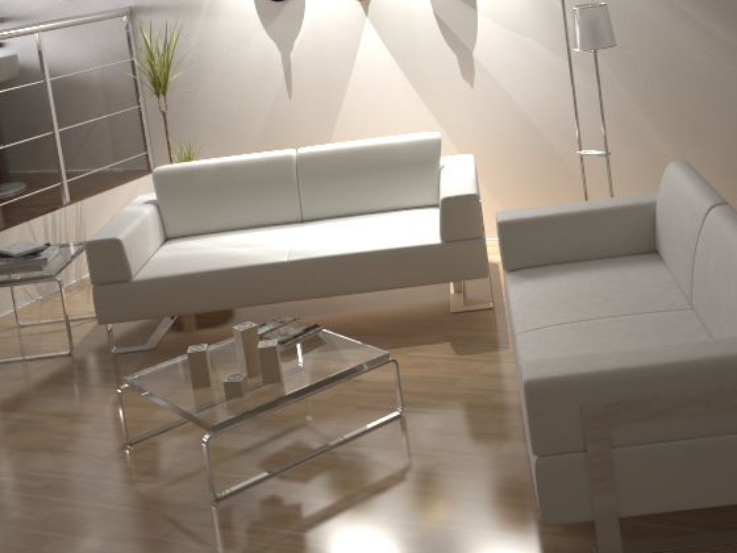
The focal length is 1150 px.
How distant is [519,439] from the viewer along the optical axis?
4.10 meters

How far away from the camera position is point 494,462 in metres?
3.96

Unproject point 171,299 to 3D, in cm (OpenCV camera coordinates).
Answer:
(-87, 9, 531)

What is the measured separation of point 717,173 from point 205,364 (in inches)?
112

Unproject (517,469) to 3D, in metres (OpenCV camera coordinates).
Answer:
(0.49, 0.61, 3.90)

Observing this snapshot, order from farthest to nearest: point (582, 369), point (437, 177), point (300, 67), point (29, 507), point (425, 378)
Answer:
point (300, 67) → point (437, 177) → point (425, 378) → point (29, 507) → point (582, 369)

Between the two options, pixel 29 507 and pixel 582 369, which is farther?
pixel 29 507

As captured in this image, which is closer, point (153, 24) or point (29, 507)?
point (29, 507)

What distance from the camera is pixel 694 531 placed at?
11.1 feet

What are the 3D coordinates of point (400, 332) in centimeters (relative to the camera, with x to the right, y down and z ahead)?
(15, 24, 527)

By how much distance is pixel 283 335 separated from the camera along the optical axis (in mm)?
4566

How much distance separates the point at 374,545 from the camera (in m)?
3.60

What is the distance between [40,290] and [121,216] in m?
1.26

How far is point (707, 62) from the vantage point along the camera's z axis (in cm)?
553

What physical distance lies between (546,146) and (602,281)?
1.96m

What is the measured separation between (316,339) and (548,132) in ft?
6.92

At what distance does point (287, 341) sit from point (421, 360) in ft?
2.20

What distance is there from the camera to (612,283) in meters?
4.22

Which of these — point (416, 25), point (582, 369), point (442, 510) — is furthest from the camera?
point (416, 25)

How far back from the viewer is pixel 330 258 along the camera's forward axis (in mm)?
5216

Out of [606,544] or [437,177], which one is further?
[437,177]

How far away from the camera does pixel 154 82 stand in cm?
648

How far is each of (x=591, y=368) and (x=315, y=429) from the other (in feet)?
5.21
